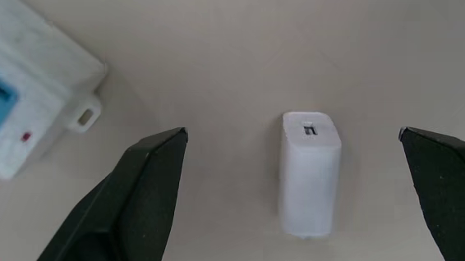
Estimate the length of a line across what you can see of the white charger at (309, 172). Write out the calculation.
Real span ≈ 4.7 cm
Endpoints: (306, 237), (313, 111)
Span in the image = √((313 − 306)² + (237 − 111)²) = 126 px
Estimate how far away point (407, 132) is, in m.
0.10
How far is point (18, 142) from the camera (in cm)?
10.3
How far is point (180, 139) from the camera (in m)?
0.10
